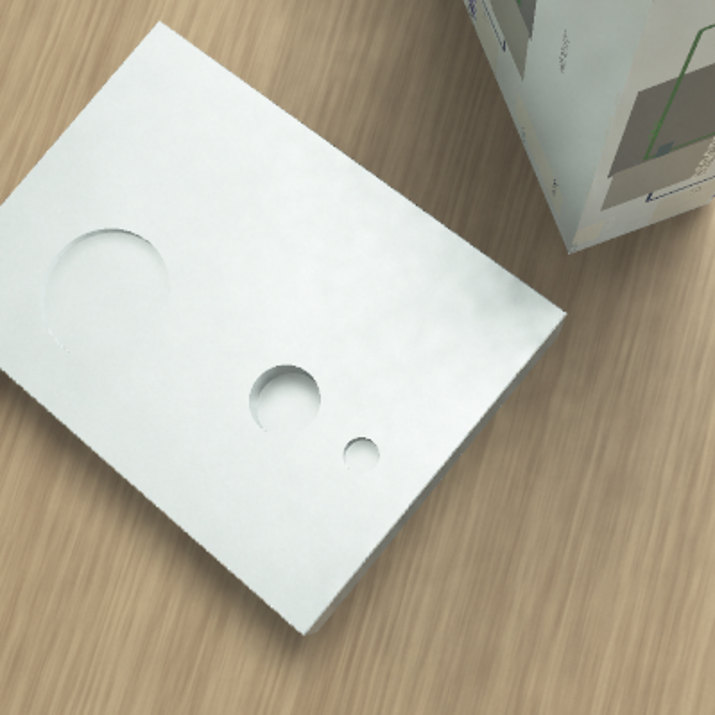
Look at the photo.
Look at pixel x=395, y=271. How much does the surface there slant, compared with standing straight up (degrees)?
90

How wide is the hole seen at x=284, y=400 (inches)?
1

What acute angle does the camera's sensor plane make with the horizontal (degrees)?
16

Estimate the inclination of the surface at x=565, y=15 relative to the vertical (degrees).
0

